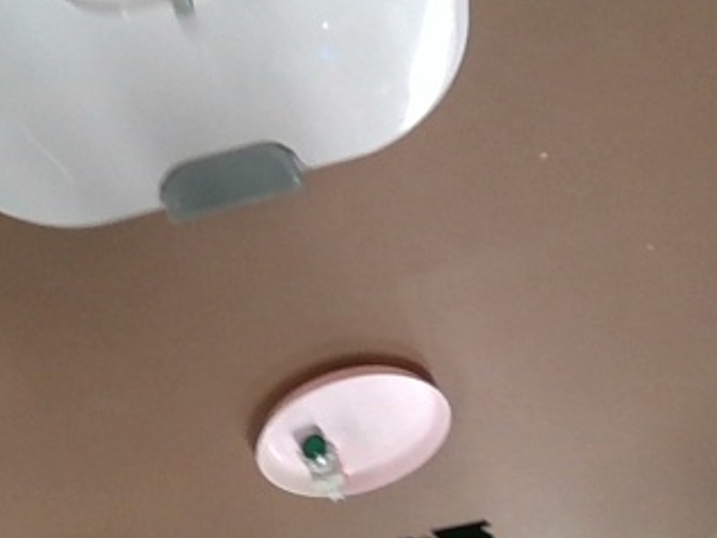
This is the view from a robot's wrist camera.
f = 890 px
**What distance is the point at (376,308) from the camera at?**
72.8 centimeters

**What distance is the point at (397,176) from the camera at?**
63.6 centimeters

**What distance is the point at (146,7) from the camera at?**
34.3 centimeters

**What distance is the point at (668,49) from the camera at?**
61.8 centimeters

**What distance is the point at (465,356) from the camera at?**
80.3 centimeters

